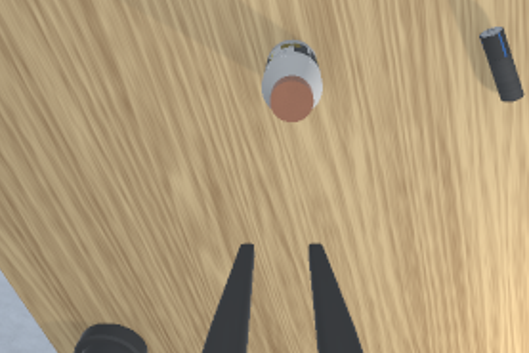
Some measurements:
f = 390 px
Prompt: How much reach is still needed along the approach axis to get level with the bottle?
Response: 6.4 inches.

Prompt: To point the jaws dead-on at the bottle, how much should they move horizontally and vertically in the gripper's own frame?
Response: 0.3 inches to the right and 0.0 inches up.

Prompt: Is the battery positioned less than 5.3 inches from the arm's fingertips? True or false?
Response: False.

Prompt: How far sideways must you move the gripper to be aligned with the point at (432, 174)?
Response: 6.1 inches to the right.

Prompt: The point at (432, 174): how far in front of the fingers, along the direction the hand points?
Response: 9.7 inches.

